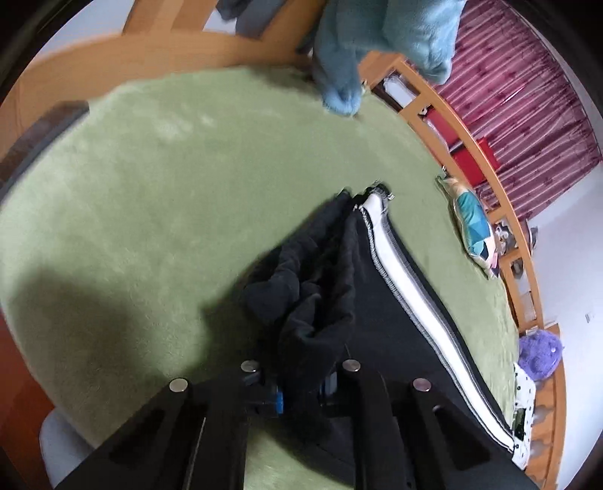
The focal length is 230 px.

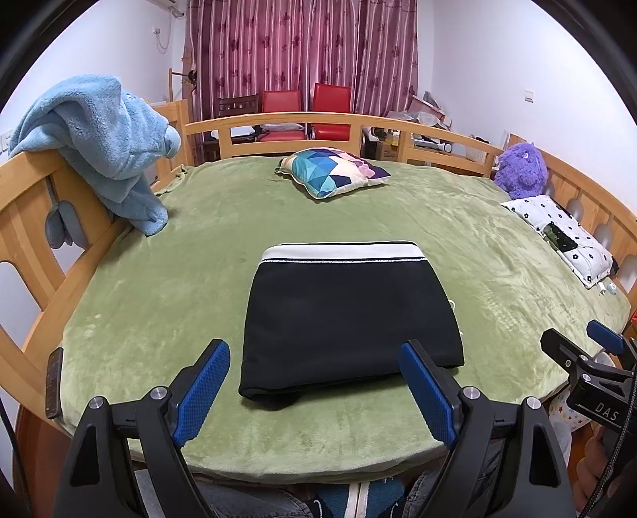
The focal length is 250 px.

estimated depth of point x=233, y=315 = 41.1 centimeters
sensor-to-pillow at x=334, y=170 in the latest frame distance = 78.5 centimeters
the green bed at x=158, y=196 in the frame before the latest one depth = 12.3 centimeters
